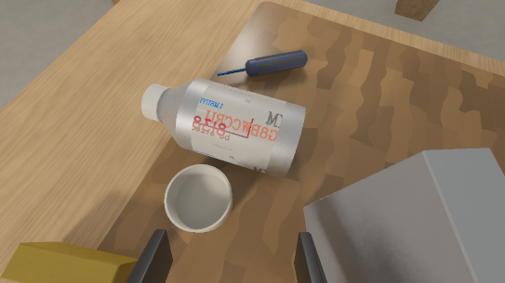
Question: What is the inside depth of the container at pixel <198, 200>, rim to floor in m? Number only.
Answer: 0.02

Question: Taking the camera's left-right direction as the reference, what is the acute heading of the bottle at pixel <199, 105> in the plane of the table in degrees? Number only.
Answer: 17

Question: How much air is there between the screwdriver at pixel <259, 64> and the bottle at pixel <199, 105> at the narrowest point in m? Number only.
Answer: 0.03

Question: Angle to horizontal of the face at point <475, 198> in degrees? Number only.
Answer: 0

